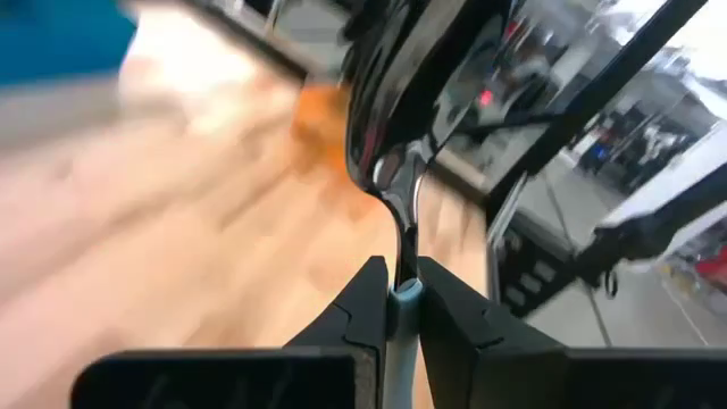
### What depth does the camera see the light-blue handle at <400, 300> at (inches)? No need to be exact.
4 inches.

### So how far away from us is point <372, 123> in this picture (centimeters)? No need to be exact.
Looks like 9 centimeters.

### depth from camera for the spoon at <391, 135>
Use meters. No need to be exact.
The spoon at <391, 135> sits about 0.09 meters away.

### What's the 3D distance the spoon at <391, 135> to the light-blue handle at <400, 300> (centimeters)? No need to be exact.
Around 4 centimeters, point to point.

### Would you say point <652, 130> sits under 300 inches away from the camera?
Yes

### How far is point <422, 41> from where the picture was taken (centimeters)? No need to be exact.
It's about 9 centimeters away.

